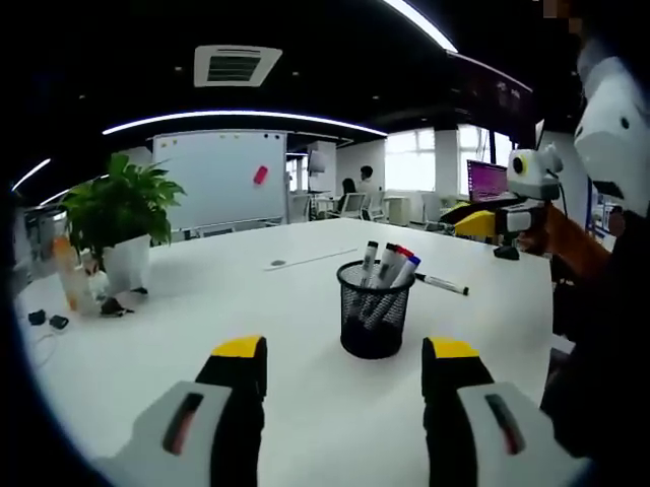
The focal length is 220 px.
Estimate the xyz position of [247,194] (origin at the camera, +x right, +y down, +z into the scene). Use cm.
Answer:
(-59.8, -33.4, 129.1)

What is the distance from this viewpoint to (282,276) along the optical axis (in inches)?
19.55

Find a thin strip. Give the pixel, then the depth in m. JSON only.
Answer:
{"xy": [315, 259], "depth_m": 0.614}

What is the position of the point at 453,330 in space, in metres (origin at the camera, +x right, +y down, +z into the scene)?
(0.176, 0.130, 0.272)

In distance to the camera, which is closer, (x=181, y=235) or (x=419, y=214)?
(x=181, y=235)

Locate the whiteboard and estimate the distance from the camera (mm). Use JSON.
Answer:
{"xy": [218, 178], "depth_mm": 1154}

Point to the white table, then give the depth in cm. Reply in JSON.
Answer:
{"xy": [203, 304], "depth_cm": 35.0}

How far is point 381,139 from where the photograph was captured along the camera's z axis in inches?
229.38

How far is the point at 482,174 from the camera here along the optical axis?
0.847 m

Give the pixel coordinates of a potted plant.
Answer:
(120,218)

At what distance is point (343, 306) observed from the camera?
0.801 ft

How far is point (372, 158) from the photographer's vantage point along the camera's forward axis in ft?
20.148

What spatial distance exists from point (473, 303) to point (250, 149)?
4.695 ft

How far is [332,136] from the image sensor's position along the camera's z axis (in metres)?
5.891

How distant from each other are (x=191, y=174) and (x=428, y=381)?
4.730ft

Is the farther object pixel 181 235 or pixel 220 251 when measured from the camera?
pixel 181 235

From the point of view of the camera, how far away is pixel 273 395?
0.181m

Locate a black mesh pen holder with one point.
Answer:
[374, 315]

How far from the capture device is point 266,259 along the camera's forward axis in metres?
0.614

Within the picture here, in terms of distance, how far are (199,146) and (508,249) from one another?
5.405 feet

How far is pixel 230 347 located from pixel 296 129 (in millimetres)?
6233

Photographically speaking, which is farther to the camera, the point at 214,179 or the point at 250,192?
the point at 250,192

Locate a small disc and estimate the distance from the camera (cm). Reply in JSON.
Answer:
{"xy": [276, 264], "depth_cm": 56.9}
